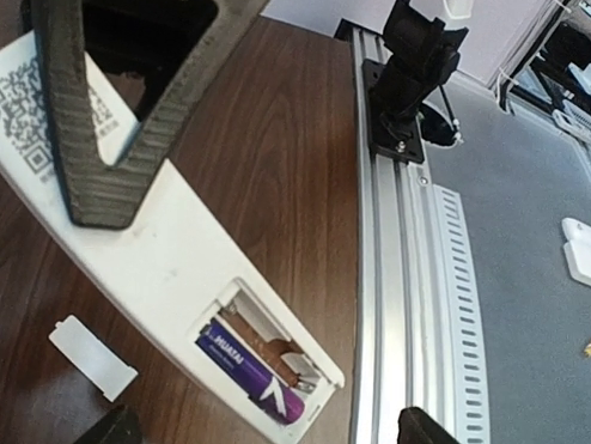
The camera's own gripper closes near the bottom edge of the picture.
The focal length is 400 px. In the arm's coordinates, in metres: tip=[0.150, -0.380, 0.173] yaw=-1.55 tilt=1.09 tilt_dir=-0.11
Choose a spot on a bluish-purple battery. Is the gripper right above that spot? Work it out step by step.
Bluish-purple battery: at (273, 397)
Going straight down, the gripper lands at: (247, 440)
Gap right in the image: about 0.006 m
Gap up in the image: about 0.012 m
Image right, in the arm's axes = (cos(yaw), sin(yaw)) = (cos(-1.55), sin(-1.55)) = (0.021, -1.000)
Image up, in the arm's axes = (-sin(yaw), cos(yaw)) = (1.000, 0.021)
Move = gap right * image right + gap up * image up = 0.006 * (0.021, -1.000) + 0.012 * (1.000, 0.021) = (0.012, -0.006) m
Target = tip + move = (0.150, -0.380) + (0.012, -0.006) = (0.162, -0.386) m
Distance to move = sqrt(0.012^2 + (-0.006)^2) = 0.013 m
Lined up (within 0.02 m)? 0.013 < 0.02, so yes
